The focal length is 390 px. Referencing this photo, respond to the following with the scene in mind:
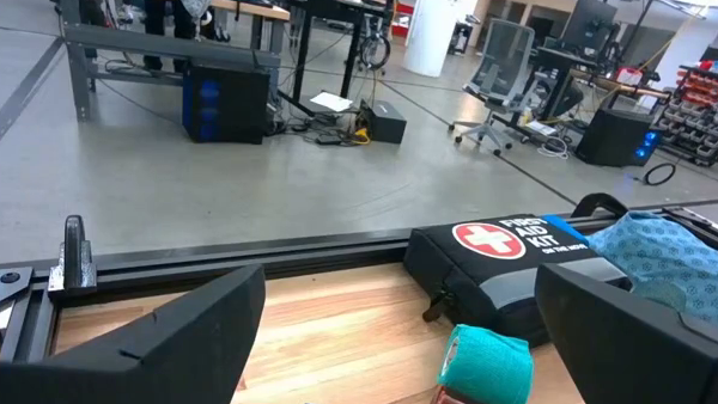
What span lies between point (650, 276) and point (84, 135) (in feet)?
9.112

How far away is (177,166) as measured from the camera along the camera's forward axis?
7.369 ft

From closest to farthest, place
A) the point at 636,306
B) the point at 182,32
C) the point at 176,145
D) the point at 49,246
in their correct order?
1. the point at 636,306
2. the point at 49,246
3. the point at 176,145
4. the point at 182,32

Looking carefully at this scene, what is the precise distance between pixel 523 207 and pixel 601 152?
6.585 ft

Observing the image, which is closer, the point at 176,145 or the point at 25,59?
the point at 176,145

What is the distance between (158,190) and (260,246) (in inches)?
74.53

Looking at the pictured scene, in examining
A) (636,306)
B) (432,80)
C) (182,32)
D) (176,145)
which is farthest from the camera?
(432,80)

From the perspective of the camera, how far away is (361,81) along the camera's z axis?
469.9 centimetres

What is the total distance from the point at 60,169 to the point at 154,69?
47.04 inches

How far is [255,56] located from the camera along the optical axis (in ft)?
8.809

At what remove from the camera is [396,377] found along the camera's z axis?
0.906 ft

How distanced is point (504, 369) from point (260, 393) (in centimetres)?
15.8

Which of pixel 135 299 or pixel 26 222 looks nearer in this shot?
pixel 135 299

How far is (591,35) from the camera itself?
3700mm

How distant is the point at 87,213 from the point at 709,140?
21.904ft

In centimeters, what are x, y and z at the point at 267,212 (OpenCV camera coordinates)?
(-47.5, 5.4, 202.8)

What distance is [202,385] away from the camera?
0.246ft

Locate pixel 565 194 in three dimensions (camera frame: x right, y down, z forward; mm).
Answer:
(1716, -64, 3168)

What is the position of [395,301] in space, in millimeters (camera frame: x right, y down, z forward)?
(33, 89, 344)

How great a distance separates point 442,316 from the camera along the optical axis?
335mm

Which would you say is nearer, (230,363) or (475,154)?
(230,363)

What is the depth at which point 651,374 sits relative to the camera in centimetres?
6.7

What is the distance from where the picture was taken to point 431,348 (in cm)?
30.7
